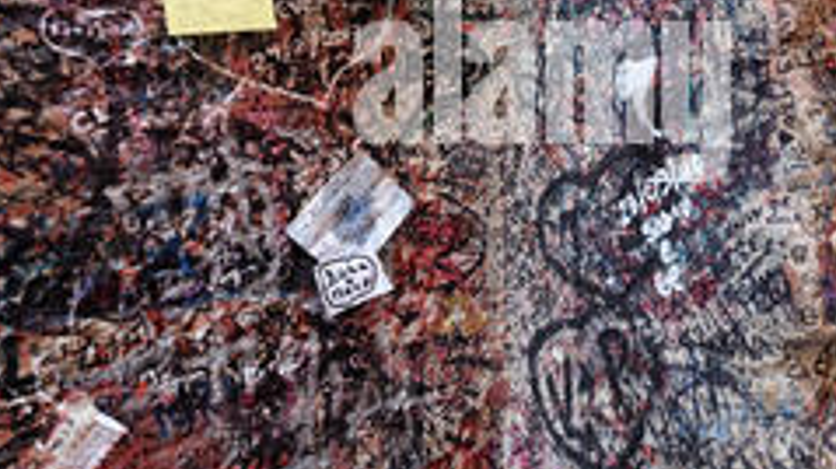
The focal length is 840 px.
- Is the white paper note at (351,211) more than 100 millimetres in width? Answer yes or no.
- No
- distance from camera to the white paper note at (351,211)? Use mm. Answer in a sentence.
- Along the camera's viewing axis, the white paper note at (351,211) is 546 millimetres out.
